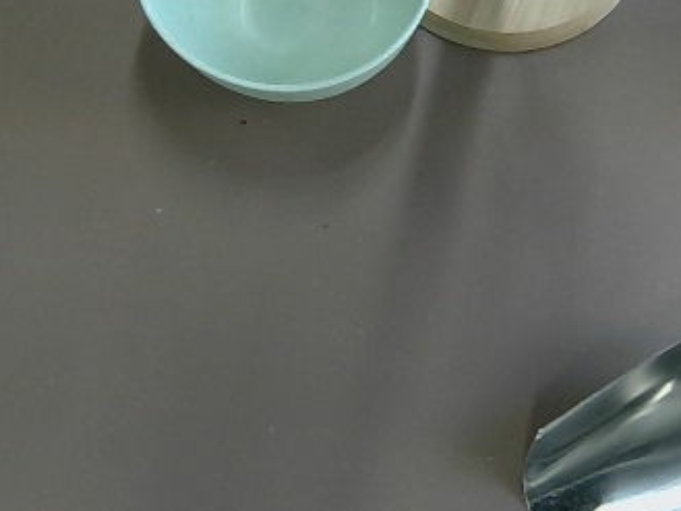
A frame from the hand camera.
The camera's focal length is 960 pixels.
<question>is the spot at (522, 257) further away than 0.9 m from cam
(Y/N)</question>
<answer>N</answer>
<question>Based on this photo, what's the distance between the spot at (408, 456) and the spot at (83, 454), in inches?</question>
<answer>~5.6 in</answer>
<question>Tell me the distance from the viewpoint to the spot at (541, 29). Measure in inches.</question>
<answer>~18.4 in</answer>
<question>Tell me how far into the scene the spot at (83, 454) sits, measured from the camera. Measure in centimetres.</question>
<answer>~44.1 cm</answer>
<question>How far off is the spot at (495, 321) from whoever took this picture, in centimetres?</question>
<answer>~44.4 cm</answer>
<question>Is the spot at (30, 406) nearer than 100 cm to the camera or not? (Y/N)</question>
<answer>Y</answer>
